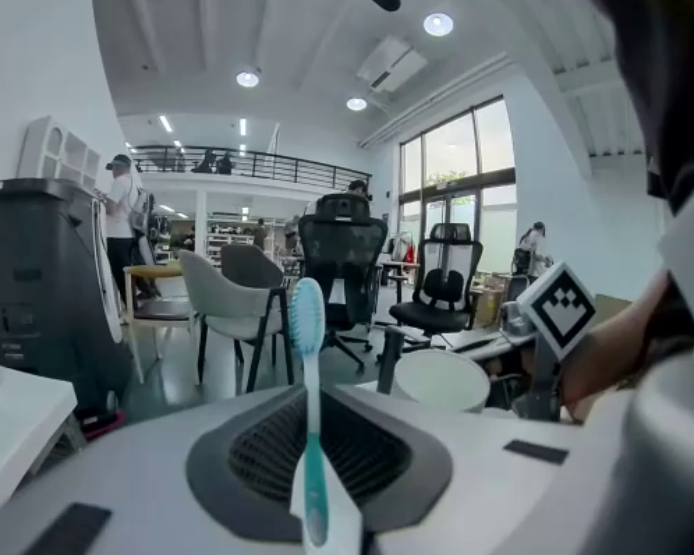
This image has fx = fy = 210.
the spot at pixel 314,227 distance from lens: 3.9 ft
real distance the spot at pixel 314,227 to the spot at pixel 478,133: 16.1 ft
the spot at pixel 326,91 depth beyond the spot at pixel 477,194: 3.1 ft
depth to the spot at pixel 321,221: 3.9 ft
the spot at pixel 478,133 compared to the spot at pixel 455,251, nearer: the spot at pixel 455,251
